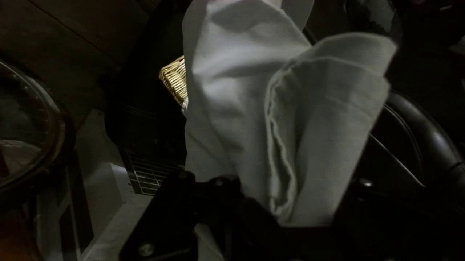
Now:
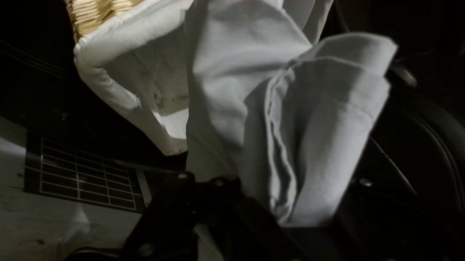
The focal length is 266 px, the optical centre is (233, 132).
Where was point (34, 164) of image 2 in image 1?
[133, 177]
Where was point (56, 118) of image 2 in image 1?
[151, 143]
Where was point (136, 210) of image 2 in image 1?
hidden
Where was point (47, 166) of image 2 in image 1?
[140, 178]
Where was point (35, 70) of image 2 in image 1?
[140, 117]
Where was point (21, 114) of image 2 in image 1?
[132, 144]
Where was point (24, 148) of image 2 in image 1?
[125, 168]
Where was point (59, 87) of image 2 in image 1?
[153, 124]
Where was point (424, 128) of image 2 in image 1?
[386, 106]
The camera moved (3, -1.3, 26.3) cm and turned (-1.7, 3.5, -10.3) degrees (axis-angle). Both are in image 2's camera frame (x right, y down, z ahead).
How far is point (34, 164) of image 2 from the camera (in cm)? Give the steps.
In image 1: (133, 177)
Lens distortion: small
Without the rotation = (133, 177) rotated by (1.7, -3.5, 10.3) degrees = (109, 150)
Shift in x = 109 - 34 = 75 px
Pixels from centre = 109 - 233 = -124 px
Depth = (focal length * move right - pixels from centre * move ahead) / shift = (266 * 3 - (-124) * 26.3) / 75 = (798 - (-3261.2)) / 75 = 4059.2 / 75 = 54.1 cm
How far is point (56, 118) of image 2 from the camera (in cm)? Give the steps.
In image 1: (151, 143)
Lens distortion: small
Without the rotation = (151, 143) rotated by (1.7, -3.5, 10.3) degrees = (133, 119)
Shift in x = 133 - 56 = 77 px
Pixels from centre = 133 - 233 = -100 px
Depth = (focal length * move right - pixels from centre * move ahead) / shift = (266 * 3 - (-100) * 26.3) / 77 = (798 - (-2630)) / 77 = 3428 / 77 = 44.5 cm
